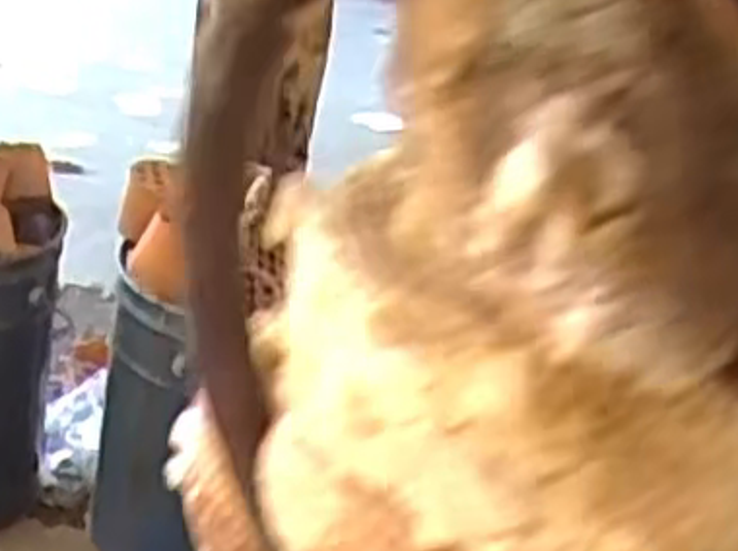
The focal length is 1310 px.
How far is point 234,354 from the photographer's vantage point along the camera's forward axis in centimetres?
11.8

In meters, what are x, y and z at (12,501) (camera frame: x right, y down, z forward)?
(-0.526, 0.334, 1.894)

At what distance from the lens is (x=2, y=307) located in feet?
5.51

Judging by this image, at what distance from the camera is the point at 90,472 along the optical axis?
6.485ft

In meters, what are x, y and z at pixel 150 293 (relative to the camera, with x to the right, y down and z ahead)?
(-0.283, 0.024, 1.677)

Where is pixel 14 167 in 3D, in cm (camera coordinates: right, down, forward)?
(-46.6, -14.2, 169.3)

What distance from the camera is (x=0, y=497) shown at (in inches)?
73.79

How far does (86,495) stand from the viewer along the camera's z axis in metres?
1.96

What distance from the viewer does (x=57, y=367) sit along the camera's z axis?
2354mm

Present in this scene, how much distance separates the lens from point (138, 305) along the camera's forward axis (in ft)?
5.49

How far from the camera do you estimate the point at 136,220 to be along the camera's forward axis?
1.68 m

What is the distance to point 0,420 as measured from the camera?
1799 mm
